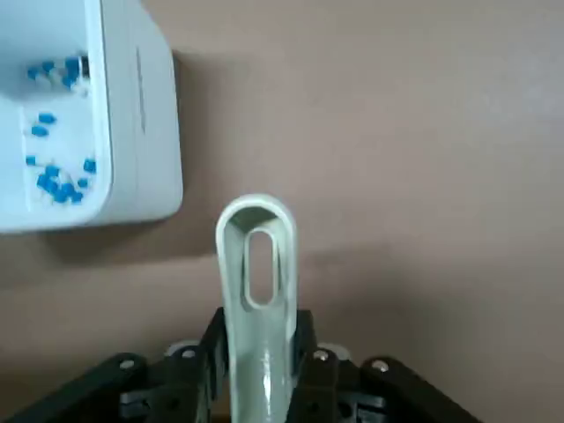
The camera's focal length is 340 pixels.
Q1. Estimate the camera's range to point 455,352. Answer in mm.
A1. 265 millimeters

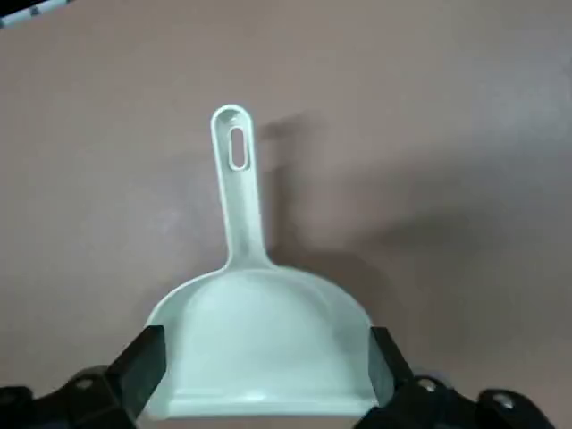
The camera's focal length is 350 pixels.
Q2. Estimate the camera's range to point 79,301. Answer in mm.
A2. 365 millimeters

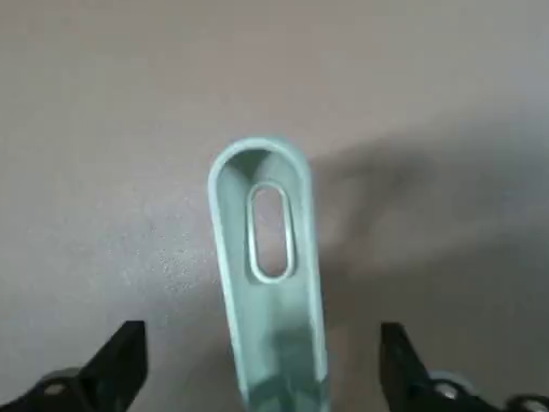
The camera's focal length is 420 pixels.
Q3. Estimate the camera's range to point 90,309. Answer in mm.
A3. 230 millimeters

